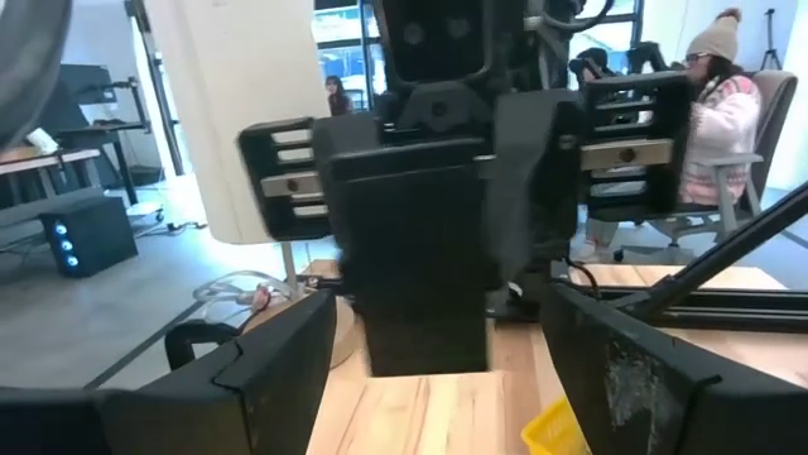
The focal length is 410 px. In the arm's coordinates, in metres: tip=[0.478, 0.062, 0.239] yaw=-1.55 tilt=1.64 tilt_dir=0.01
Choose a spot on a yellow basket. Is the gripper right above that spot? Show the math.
Yellow basket: at (551, 434)
Spot straight below the gripper: (445, 318)
Gap right in the picture ≈ 0.087 m
Gap up in the picture ≈ 0.153 m (measured in the arm's xy plane; from this camera angle, the point appears below the landing spot)
Picture right, in the arm's axes = (cos(yaw), sin(yaw)) = (cos(-1.55), sin(-1.55)) = (0.021, -1.000)
Picture up, in the arm's axes = (-sin(yaw), cos(yaw)) = (1.000, 0.021)
Move = gap right × picture right + gap up × picture up = 0.087 × (0.021, -1.000) + 0.153 × (1.000, 0.021) = (0.155, -0.084) m
New position = tip + move = (0.478, 0.062) + (0.155, -0.084) = (0.633, -0.022) m
Distance to move = √(0.155² + (-0.084)²) = 0.176 m
Lined up (within 0.02 m)? 0.176 ≥ 0.02, so no
